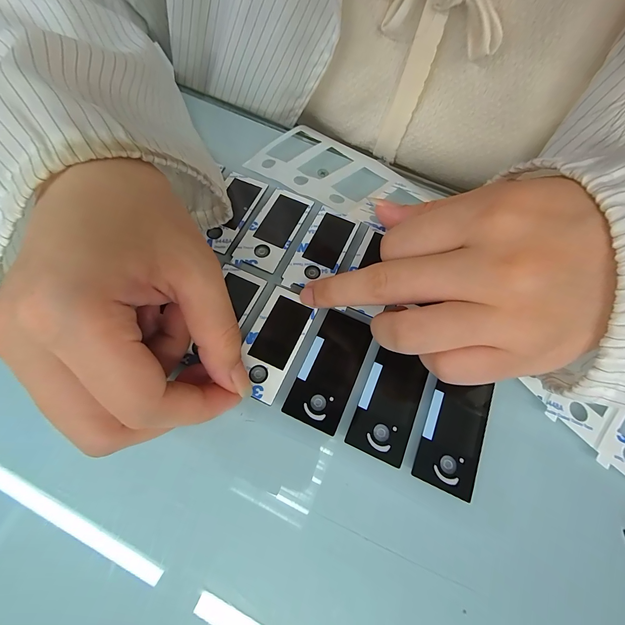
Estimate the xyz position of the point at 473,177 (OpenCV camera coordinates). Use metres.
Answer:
(0.120, -0.100, 0.230)

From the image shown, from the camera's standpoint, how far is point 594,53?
15.6 centimetres

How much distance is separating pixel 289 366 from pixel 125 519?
83.5 centimetres

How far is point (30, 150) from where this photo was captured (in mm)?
110

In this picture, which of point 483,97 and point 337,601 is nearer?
point 483,97

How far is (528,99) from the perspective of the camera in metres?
0.178

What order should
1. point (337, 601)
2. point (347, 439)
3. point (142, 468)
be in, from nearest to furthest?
point (347, 439), point (337, 601), point (142, 468)

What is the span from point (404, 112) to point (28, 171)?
213mm

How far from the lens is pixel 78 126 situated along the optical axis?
11.2cm

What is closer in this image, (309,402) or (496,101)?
(309,402)

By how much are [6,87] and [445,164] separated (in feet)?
0.792

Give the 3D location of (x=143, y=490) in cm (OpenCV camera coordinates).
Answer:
(-41.8, 43.9, 76.3)

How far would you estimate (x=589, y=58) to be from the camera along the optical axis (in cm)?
15.8

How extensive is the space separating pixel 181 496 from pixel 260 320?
2.704 feet

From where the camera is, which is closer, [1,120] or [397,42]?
[1,120]

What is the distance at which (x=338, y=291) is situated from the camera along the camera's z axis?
0.145 m

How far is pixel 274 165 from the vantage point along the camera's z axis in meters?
0.203

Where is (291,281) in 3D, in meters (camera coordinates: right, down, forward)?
(-0.012, -0.018, 0.176)

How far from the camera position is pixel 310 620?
0.653 m

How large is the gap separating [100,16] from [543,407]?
307 millimetres

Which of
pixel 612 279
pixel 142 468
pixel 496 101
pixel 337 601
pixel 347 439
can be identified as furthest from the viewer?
pixel 142 468

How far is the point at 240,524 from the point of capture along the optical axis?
0.765m

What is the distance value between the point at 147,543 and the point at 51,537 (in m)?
0.437
